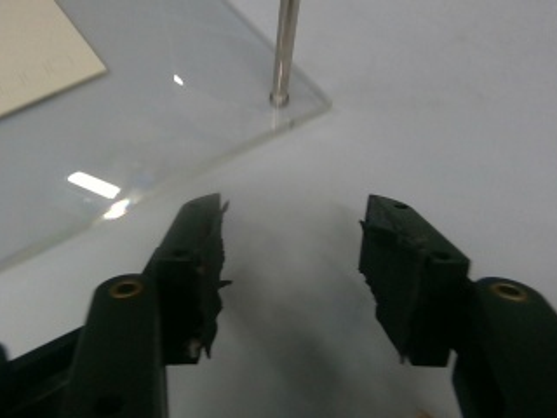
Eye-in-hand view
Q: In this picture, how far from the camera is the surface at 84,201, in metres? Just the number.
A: 0.134
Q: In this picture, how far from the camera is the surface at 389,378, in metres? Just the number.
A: 0.124
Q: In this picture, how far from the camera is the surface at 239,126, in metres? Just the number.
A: 0.158
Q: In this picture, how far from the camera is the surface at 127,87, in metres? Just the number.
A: 0.158
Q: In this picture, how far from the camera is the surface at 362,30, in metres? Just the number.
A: 0.186
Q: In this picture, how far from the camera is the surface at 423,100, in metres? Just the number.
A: 0.170
